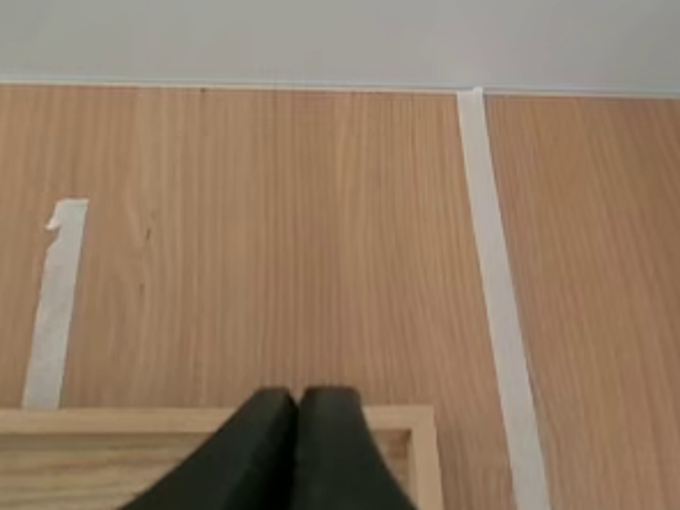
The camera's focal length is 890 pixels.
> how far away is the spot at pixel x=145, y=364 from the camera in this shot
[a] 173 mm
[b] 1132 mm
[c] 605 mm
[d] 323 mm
d
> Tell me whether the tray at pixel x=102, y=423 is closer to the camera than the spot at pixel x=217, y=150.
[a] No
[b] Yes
b
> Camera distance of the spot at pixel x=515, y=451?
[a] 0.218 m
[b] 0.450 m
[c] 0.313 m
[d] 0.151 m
c
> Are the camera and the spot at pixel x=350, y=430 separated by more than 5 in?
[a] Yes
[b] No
b
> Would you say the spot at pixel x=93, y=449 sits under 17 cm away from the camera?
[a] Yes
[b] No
b
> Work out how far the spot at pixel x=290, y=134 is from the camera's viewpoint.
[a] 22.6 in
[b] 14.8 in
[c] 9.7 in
b
